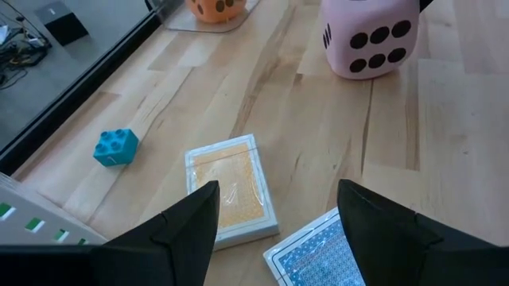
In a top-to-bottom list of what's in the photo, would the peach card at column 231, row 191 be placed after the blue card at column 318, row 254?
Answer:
No
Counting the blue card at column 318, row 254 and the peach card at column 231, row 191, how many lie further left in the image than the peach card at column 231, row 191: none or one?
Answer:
None
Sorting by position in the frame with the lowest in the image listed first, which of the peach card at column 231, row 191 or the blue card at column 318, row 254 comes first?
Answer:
The blue card
